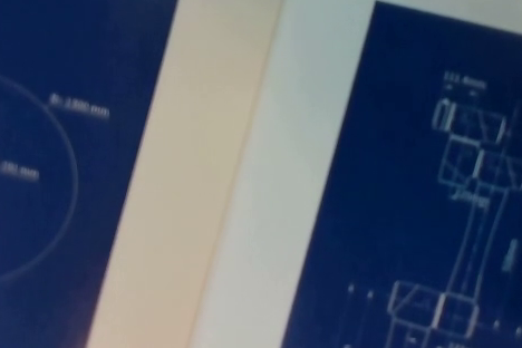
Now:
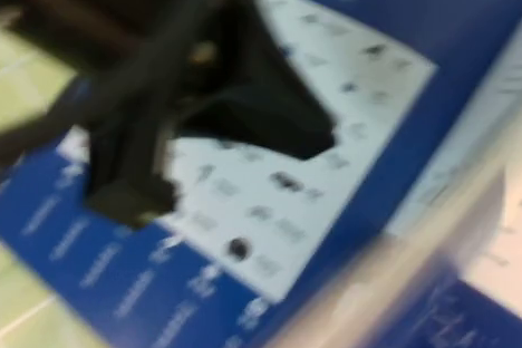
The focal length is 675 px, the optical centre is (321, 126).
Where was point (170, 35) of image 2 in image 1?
moved
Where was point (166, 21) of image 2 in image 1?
moved
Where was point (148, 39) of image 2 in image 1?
moved
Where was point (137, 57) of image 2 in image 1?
moved
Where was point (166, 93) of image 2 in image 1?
moved
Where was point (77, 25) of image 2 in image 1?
moved
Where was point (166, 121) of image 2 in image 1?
moved
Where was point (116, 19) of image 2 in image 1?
moved
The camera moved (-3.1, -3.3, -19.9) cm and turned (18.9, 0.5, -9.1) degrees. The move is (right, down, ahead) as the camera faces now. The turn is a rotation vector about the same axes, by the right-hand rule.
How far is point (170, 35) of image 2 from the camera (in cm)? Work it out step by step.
Match in image 1: it moved, so can't triangulate
Estimated depth ≈ 18.9 cm
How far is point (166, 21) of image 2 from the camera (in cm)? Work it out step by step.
Match in image 1: it moved, so can't triangulate
Estimated depth ≈ 18.7 cm
